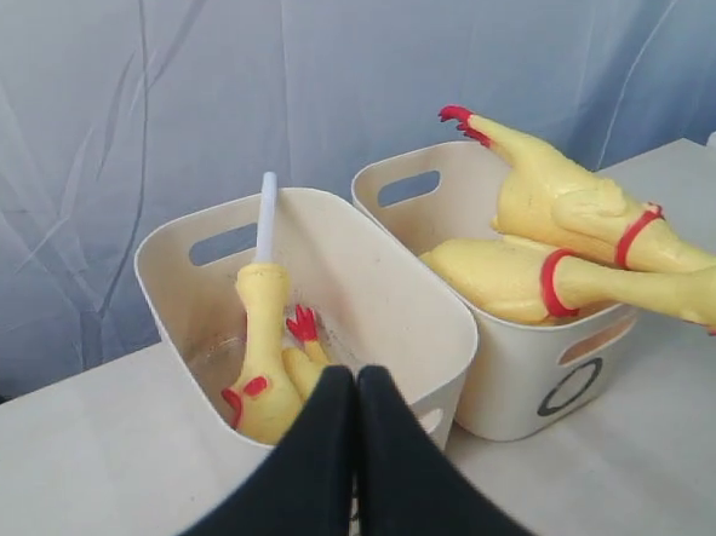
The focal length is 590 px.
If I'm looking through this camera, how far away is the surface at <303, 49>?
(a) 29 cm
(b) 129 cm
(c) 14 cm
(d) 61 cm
d
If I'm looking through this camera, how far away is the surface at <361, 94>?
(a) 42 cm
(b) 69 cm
b
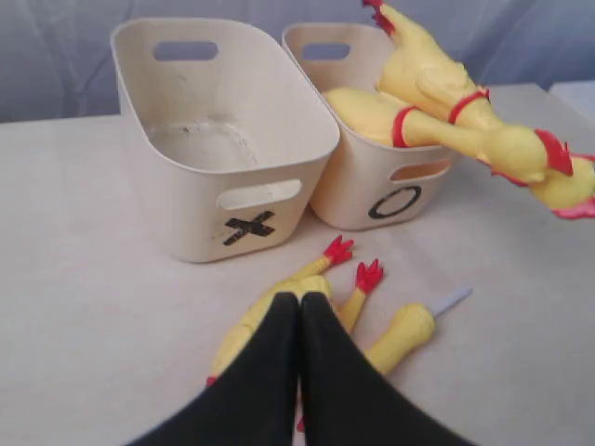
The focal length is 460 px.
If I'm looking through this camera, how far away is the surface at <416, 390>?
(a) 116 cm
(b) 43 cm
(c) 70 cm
b
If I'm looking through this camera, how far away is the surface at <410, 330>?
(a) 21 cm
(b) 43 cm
b
